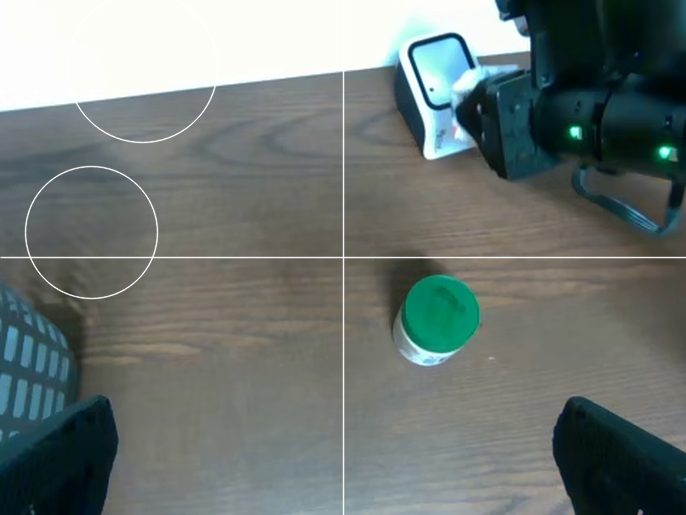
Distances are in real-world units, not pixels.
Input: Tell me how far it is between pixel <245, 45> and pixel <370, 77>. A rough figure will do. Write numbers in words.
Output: one hundred sixty-nine millimetres
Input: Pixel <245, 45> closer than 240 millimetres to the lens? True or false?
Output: false
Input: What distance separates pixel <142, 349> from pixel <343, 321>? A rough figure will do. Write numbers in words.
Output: two hundred ten millimetres
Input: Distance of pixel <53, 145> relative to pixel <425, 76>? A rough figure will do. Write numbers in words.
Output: four hundred sixty-three millimetres
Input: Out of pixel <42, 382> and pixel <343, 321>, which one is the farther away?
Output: pixel <343, 321>
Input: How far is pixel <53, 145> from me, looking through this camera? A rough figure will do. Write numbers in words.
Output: five hundred seventy-one millimetres
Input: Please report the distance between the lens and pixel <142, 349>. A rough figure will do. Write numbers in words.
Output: four hundred seventy-one millimetres
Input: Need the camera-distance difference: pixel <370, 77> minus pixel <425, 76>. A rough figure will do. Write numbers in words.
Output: ninety-seven millimetres
